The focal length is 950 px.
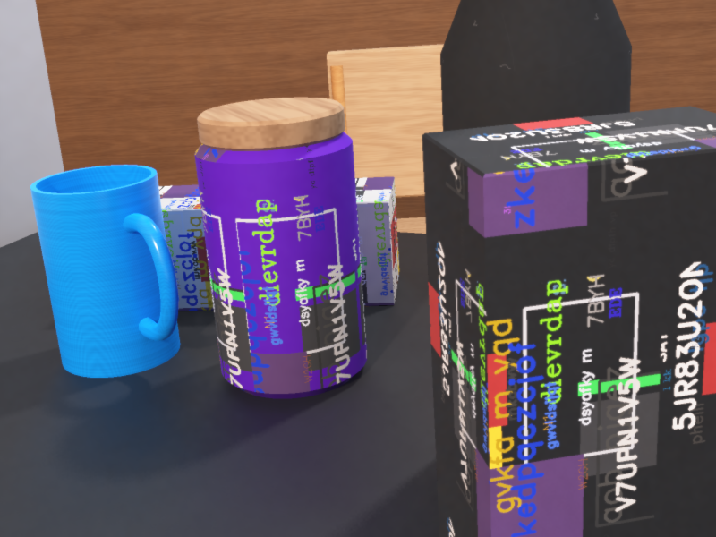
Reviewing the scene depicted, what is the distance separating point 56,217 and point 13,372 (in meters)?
0.109

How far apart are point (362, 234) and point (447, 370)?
12.42 inches

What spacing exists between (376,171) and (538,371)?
189.5 centimetres

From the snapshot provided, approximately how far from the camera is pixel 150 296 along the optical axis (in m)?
0.555

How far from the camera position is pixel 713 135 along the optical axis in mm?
275

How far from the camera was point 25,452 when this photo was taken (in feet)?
1.564

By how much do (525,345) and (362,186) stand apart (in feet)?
1.307

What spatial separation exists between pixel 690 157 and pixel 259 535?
0.238 m

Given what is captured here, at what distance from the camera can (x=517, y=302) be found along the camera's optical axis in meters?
0.261

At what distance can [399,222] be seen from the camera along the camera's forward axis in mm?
2168

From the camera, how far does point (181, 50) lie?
2855 mm

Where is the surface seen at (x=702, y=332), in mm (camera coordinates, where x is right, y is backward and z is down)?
(100, -275, 19)

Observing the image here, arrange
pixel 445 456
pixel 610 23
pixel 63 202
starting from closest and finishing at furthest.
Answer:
1. pixel 445 456
2. pixel 610 23
3. pixel 63 202

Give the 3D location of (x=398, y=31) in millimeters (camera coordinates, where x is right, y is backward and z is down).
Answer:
(121, -2818, -705)

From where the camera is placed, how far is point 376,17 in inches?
110.48

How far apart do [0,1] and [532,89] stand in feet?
2.131

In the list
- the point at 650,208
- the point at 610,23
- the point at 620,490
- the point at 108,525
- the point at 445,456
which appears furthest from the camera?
the point at 108,525

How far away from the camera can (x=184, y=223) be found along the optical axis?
0.630 meters

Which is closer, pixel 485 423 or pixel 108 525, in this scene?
pixel 485 423

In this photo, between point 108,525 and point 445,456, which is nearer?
point 445,456

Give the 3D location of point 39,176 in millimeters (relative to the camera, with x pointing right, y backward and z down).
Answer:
(-305, -906, -88)

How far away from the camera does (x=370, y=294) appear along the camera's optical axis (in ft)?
2.081

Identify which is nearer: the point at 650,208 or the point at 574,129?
the point at 650,208
